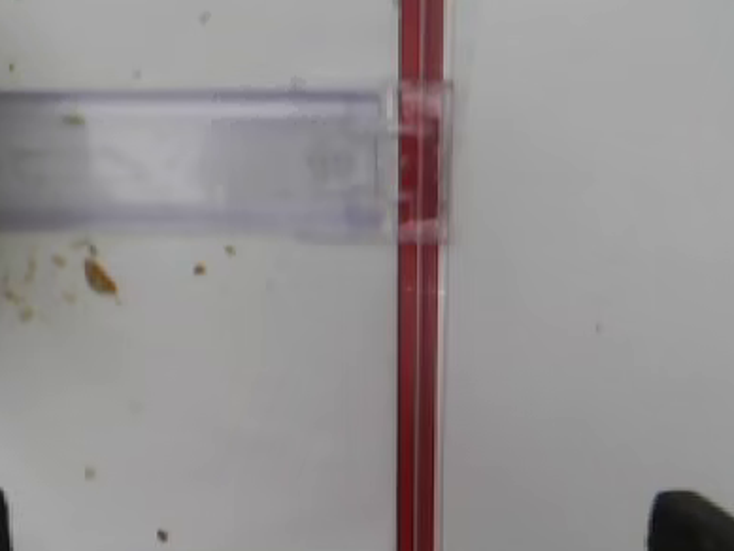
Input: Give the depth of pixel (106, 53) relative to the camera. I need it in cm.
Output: It's about 21.5 cm away.
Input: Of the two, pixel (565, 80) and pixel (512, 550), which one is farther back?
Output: That would be pixel (512, 550).
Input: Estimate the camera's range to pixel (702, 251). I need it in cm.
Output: It's about 22.4 cm away.
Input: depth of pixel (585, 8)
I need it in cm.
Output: About 21.0 cm from the camera.
